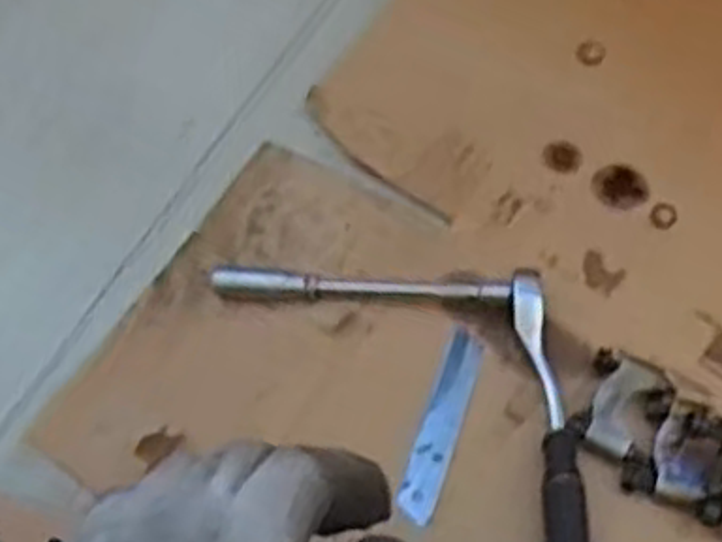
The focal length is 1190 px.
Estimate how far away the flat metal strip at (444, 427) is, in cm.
55.5
